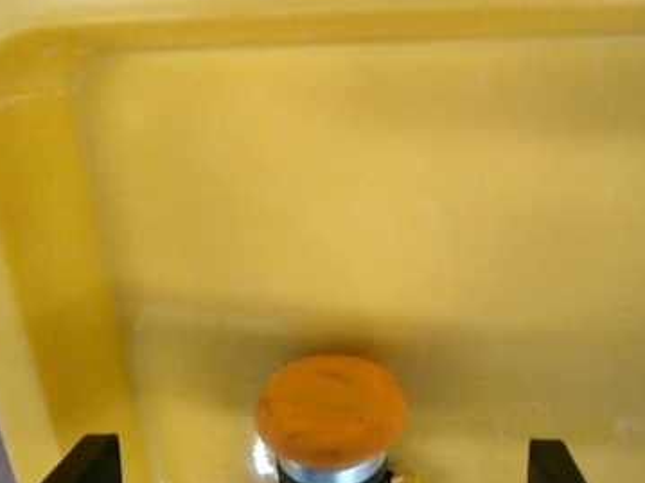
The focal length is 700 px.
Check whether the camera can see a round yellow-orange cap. Yes.
